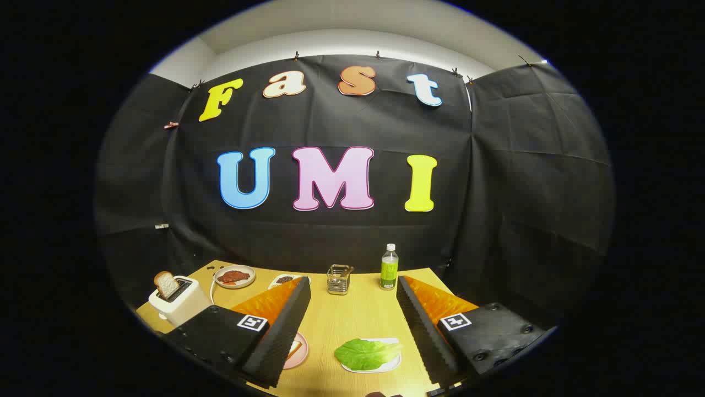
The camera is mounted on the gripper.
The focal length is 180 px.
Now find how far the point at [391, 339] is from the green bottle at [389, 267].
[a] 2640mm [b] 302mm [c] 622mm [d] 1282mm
b
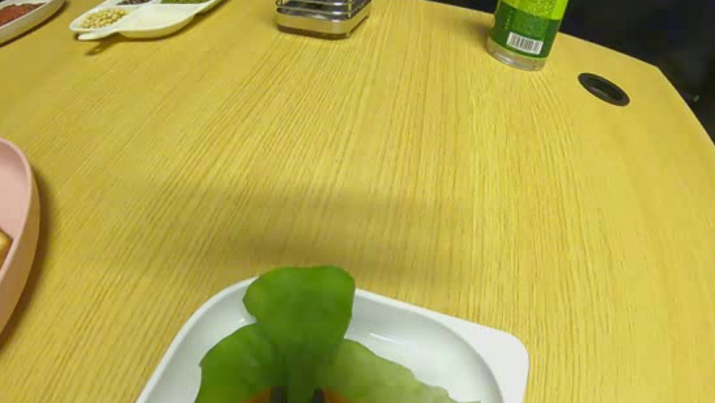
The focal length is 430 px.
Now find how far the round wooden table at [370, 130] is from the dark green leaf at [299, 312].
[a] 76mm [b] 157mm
b
